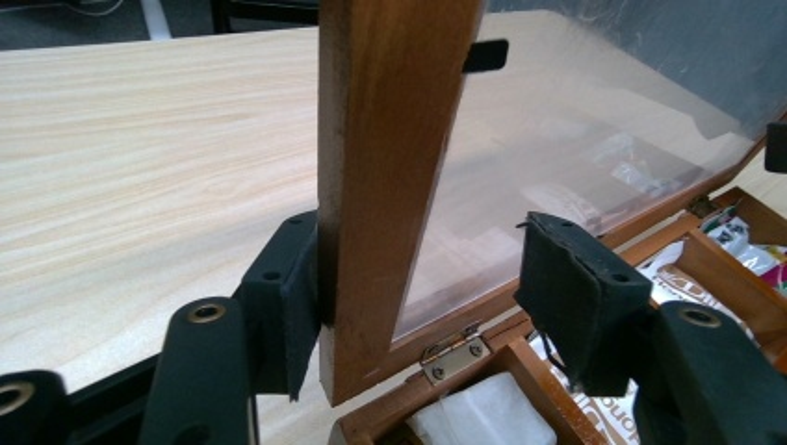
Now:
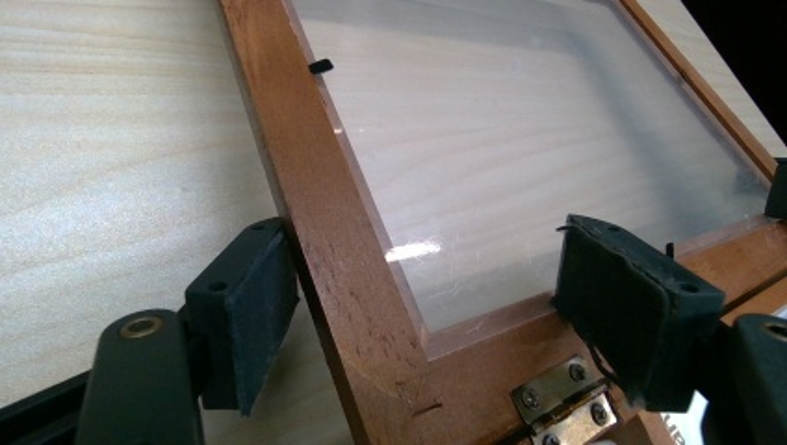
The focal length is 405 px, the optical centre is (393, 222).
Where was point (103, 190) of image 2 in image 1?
[157, 310]
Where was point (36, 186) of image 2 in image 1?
[120, 318]
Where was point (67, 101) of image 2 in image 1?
[129, 263]
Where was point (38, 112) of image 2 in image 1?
[114, 275]
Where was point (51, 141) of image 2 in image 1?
[123, 290]
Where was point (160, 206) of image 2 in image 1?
hidden
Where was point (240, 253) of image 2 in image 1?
on the gripper
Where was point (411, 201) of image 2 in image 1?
hidden
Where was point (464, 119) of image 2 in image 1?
hidden
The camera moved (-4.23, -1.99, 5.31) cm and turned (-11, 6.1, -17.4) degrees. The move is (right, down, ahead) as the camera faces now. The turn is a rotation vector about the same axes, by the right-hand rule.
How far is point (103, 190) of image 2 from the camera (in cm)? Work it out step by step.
In image 1: (157, 310)
Lens distortion: small
Without the rotation = (157, 310) rotated by (11, -6.1, 17.4) degrees = (92, 150)
Disparity in y = 150 - 190 = -40 px
Pixels from centre = 150 - 222 = -72 px
Depth = (focal length · move down - pixels from centre · move ahead) / disparity = (405 · (-1.99) - (-72) · 5.31) / (-40) = (-805.95 - (-382.32)) / (-40) = -423.63 / (-40) = 10.6 cm
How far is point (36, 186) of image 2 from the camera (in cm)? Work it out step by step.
In image 1: (120, 318)
Lens distortion: small
Without the rotation = (120, 318) rotated by (11, -6.1, 17.4) degrees = (49, 146)
Disparity in y = 146 - 186 = -40 px
Pixels from centre = 146 - 222 = -76 px
Depth = (focal length · move down - pixels from centre · move ahead) / disparity = (405 · (-1.99) - (-76) · 5.31) / (-40) = (-805.95 - (-403.56)) / (-40) = -402.39 / (-40) = 10.1 cm
